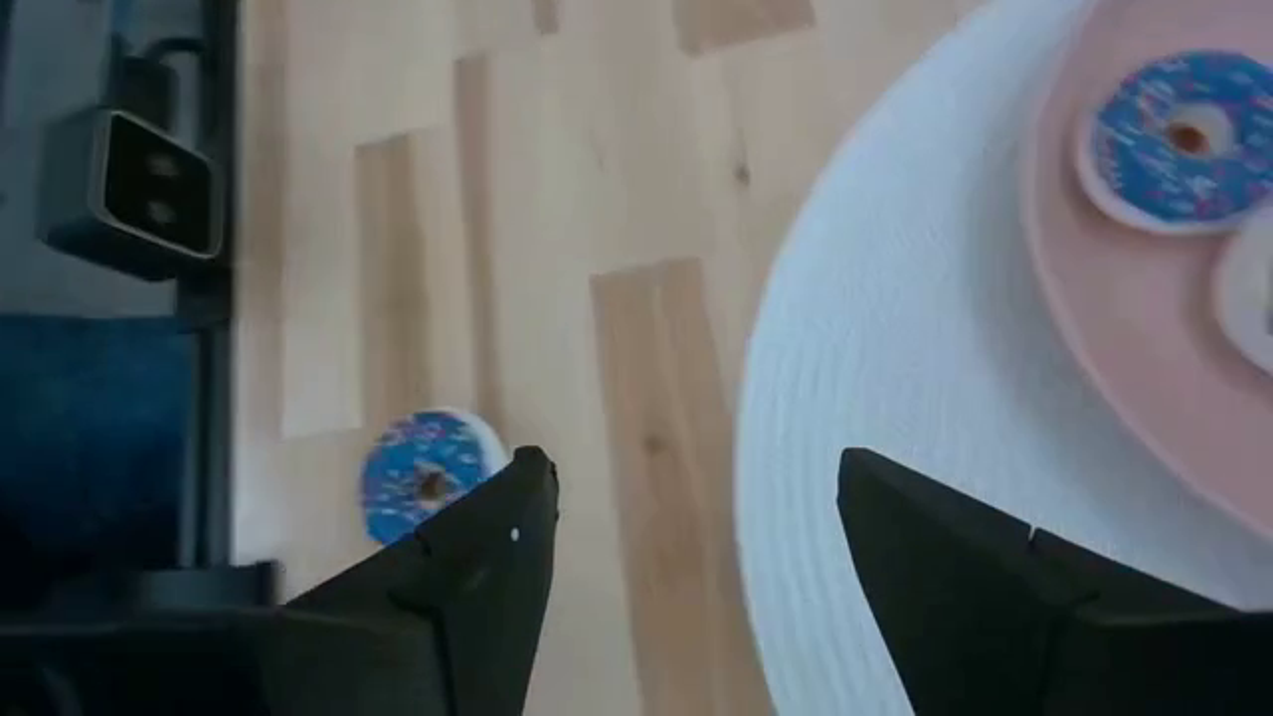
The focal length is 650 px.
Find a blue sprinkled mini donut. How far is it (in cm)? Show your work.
Location: (434, 456)
Opposite edges: (363, 505), (482, 422)
Span in the image = √((482 - 363)² + (505 - 422)²) = 145 px
Real span ≈ 4.4 cm
Depth = focal length × real span / span in the image = 650 × 4.4 / 145 = 19.7 cm
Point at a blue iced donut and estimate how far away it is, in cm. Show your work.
Location: (1178, 136)
Opposite edges: (1175, 56), (1175, 233)
Span in the image = 233 - 56 = 177 px
Real span ≈ 4.8 cm
Depth = focal length × real span / span in the image = 650 × 4.8 / 177 = 17.6 cm
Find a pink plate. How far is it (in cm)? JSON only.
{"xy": [1124, 279], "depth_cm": 17.1}
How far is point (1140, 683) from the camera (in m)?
0.05
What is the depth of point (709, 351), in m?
0.20
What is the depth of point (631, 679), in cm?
18.7
